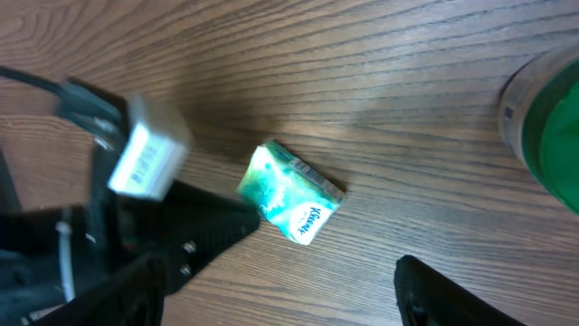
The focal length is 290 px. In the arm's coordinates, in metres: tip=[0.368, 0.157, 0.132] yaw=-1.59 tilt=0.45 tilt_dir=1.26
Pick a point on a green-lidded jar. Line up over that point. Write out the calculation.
Green-lidded jar: pixel (539, 100)
Going straight down, the gripper lands at: (368, 158)
Offset right in the image ≈ 0.073 m
Offset up in the image ≈ 0.051 m
Image right, in the arm's axes = (cos(yaw), sin(yaw)) = (cos(-1.59), sin(-1.59)) = (-0.019, -1.000)
Image up, in the arm's axes = (-sin(yaw), cos(yaw)) = (1.000, -0.019)
Move = offset right × image right + offset up × image up = 0.073 × (-0.019, -1.000) + 0.051 × (1.000, -0.019) = (0.050, -0.074) m
Goal = tip + move = (0.368, 0.157) + (0.050, -0.074) = (0.418, 0.083) m
Length of the move = √(0.050² + (-0.074)²) = 0.089 m
Lined up to begin with (within 0.02 m)? 0.089 ≥ 0.02, so no
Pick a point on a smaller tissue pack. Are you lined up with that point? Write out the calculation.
Smaller tissue pack: pixel (296, 198)
Going straight down, the gripper lands at: (368, 158)
Offset right in the image ≈ -0.044 m
Offset up in the image ≈ -0.029 m
Image right, in the arm's axes = (cos(yaw), sin(yaw)) = (cos(-1.59), sin(-1.59)) = (-0.019, -1.000)
Image up, in the arm's axes = (-sin(yaw), cos(yaw)) = (1.000, -0.019)
Move = offset right × image right + offset up × image up = -0.044 × (-0.019, -1.000) + (-0.029) × (1.000, -0.019) = (-0.028, 0.045) m
Goal = tip + move = (0.368, 0.157) + (-0.028, 0.045) = (0.340, 0.202) m
Length of the move = √((-0.028)² + 0.045²) = 0.053 m
Lined up (within 0.02 m)? 0.053 ≥ 0.02, so no
